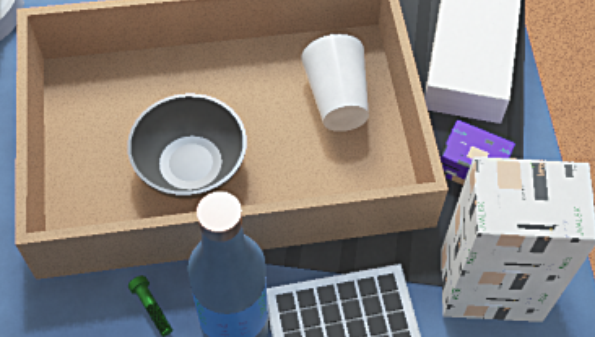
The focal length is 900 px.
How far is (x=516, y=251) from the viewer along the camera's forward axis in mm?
700

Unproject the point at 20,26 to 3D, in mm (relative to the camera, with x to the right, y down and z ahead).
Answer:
(-271, -139, 896)

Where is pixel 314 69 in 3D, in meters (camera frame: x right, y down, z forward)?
(0.017, -0.099, 0.903)

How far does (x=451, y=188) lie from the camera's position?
2.940ft

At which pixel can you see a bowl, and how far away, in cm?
[187,145], 90.9 cm

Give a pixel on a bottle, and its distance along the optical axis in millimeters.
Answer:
[228,280], 673 millimeters

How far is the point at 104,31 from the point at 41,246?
259 mm

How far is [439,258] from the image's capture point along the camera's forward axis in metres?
0.858

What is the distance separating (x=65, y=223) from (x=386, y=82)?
35.7 centimetres

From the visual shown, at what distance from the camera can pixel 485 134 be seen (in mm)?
887

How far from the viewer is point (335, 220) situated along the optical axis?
83.0cm

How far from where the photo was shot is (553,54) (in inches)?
79.41

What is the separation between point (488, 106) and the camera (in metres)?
0.914

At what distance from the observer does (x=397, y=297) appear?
2.688 ft
